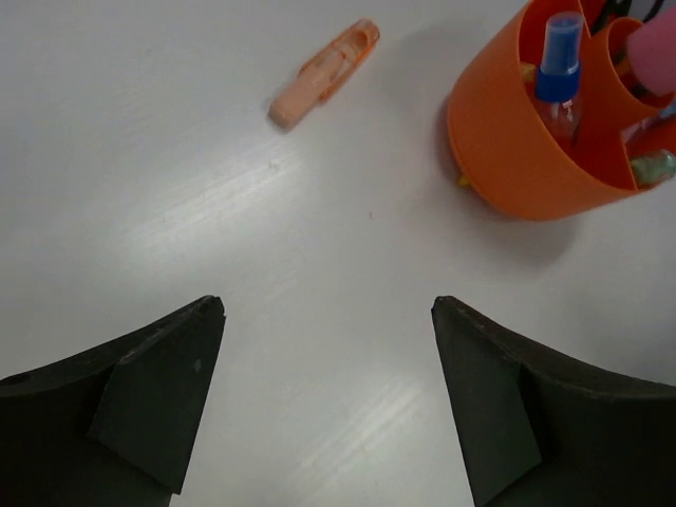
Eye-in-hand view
Input: Grasp planning: width of the orange pen?
A. 1.0 cm
B. 0.6 cm
C. 1.6 cm
D. 2.6 cm
Output: D. 2.6 cm
Input: How far is the orange pen from where the picture was taken?
A. 28.2 cm
B. 57.6 cm
Output: A. 28.2 cm
